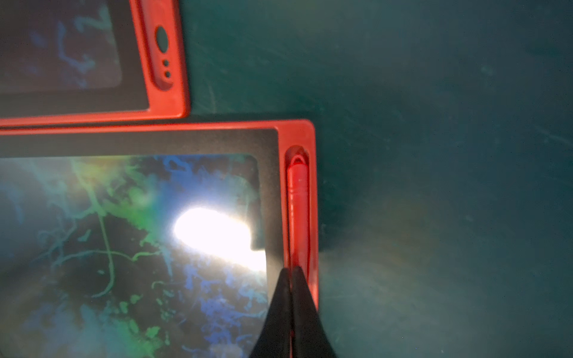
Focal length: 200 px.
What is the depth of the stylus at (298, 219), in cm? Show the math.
Physical size: about 4.5 cm
Endpoints: (297, 155), (300, 266)
Size in the image = sqrt((300 - 297)^2 + (266 - 155)^2) = 111 px
Depth = focal length * physical size / size in the image = 200 * 4.5 / 111 = 8.1 cm
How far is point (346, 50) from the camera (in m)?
0.076
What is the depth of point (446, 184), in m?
0.086
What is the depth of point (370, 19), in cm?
7.3
